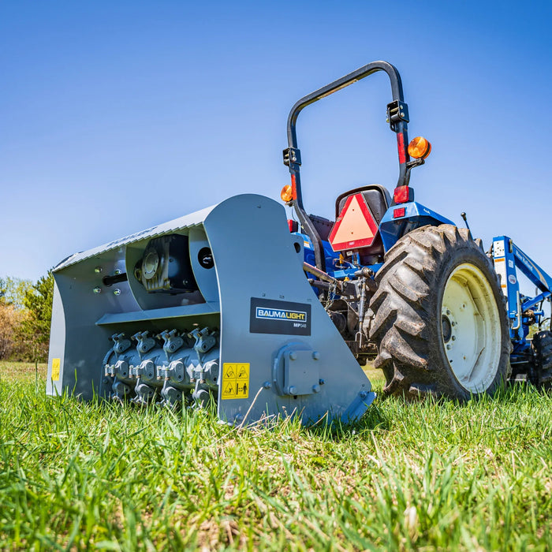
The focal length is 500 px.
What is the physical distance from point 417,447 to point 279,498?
813 mm

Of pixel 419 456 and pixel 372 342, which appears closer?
pixel 419 456

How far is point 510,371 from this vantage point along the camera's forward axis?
4012 millimetres

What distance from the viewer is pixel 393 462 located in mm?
2018

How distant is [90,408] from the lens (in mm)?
2971

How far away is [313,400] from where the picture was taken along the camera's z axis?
269cm

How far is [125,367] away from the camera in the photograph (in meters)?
3.27

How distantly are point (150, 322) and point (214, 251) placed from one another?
4.15ft

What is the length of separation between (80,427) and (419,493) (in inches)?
62.3

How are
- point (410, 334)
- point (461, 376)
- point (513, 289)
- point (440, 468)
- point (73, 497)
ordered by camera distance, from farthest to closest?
point (513, 289) > point (461, 376) > point (410, 334) > point (440, 468) > point (73, 497)

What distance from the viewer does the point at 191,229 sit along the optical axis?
2.58 metres

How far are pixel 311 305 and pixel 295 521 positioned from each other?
1500 millimetres

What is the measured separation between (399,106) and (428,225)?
1013 mm

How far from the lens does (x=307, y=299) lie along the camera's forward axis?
2766 millimetres

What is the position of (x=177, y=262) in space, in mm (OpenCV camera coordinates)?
(-588, -78, 3014)

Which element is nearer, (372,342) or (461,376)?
(372,342)

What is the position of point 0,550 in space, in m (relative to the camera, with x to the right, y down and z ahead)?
(-0.70, 0.70, 1.28)

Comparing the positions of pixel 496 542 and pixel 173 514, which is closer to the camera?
pixel 496 542

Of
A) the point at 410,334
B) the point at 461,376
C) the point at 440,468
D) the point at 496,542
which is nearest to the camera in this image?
the point at 496,542

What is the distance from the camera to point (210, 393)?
2541mm

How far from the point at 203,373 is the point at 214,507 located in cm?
110

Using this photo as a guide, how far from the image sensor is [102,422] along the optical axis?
8.69ft

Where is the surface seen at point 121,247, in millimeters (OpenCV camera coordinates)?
(-954, -178, 3111)
